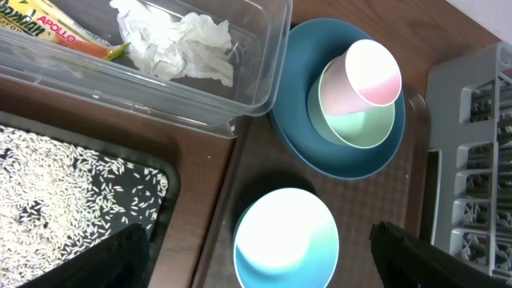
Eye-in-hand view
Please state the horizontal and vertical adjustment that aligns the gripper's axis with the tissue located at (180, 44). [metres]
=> To line the gripper up with the tissue located at (180, 44) in its own frame, it should move 0.081 metres left and 0.047 metres up.
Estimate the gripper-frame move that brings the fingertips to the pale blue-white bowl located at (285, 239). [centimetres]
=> It's 3.3 centimetres right, 16.5 centimetres down and 15.7 centimetres forward.
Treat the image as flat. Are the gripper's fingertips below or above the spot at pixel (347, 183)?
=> The gripper's fingertips appear below the spot at pixel (347, 183) in the image.
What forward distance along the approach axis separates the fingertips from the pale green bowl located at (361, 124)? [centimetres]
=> Roughly 25.8 centimetres ahead of the tips.
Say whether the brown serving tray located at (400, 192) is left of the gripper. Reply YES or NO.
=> NO
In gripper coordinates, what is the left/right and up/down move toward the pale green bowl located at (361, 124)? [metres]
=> Aligning the claw with the pale green bowl located at (361, 124) in gripper coordinates takes 0.140 metres right and 0.059 metres down.
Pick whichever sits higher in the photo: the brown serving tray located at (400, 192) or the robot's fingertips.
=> In the photo, the brown serving tray located at (400, 192) appears higher than the robot's fingertips.
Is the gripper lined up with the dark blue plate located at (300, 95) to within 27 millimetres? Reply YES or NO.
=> NO
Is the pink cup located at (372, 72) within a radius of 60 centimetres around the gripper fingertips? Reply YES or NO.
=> YES
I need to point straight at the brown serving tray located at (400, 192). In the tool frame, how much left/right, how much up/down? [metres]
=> In the gripper's frame, pointing the fingers straight at the brown serving tray located at (400, 192) calls for a shift of 0.216 metres right and 0.166 metres down.
